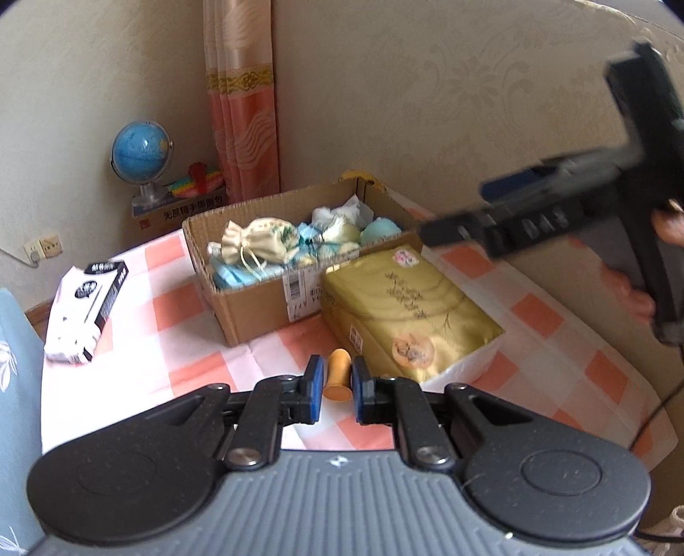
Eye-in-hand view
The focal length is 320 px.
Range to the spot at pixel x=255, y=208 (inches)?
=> 13.8 inches.
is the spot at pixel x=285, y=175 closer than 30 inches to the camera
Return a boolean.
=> False
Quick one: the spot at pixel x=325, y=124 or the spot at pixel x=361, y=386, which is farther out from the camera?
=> The spot at pixel x=325, y=124.
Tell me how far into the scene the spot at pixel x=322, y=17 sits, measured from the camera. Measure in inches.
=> 19.0 inches.
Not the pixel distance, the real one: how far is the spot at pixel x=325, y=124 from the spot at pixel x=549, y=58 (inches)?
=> 19.7 inches.
